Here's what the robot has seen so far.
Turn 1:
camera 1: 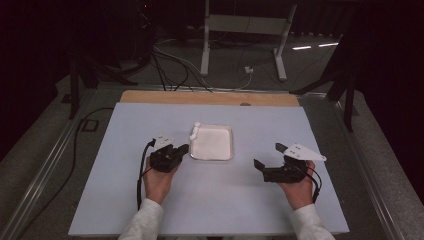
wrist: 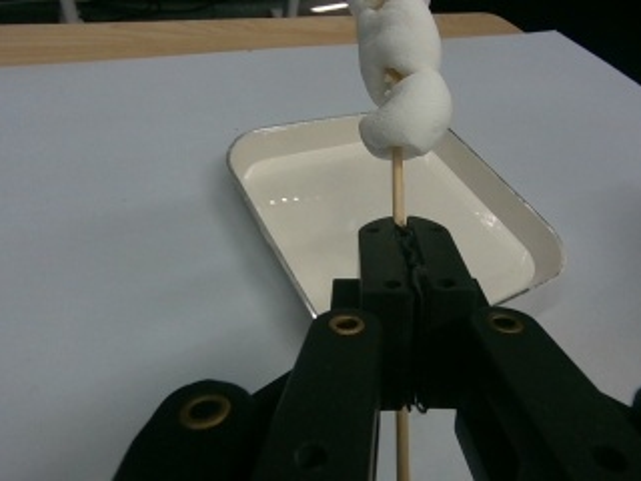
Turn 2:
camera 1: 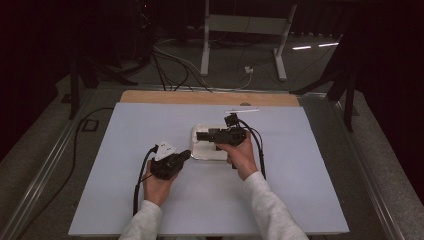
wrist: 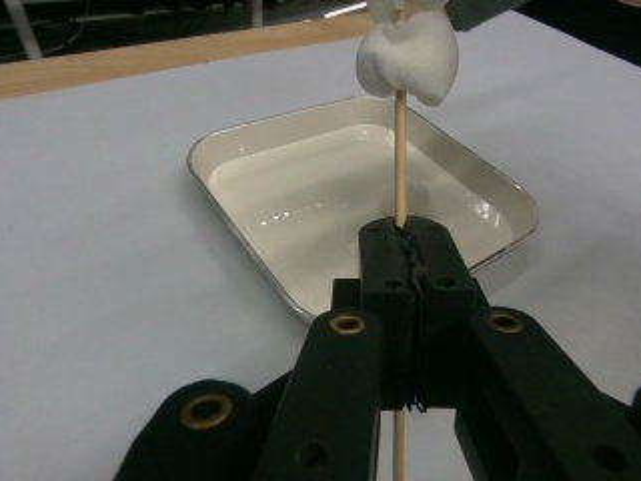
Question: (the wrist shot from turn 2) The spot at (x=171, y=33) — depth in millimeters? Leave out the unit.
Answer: 1805

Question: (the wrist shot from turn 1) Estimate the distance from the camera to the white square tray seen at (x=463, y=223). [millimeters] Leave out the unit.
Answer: 251

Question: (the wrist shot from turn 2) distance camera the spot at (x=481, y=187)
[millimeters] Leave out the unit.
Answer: 251

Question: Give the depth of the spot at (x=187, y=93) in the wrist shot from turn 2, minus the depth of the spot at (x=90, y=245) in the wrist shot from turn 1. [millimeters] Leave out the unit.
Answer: 111

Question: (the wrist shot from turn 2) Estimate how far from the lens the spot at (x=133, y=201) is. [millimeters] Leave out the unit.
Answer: 236

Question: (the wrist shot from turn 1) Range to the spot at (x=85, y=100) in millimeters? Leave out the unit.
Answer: 275

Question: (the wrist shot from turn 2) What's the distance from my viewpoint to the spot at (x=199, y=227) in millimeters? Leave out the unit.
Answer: 226

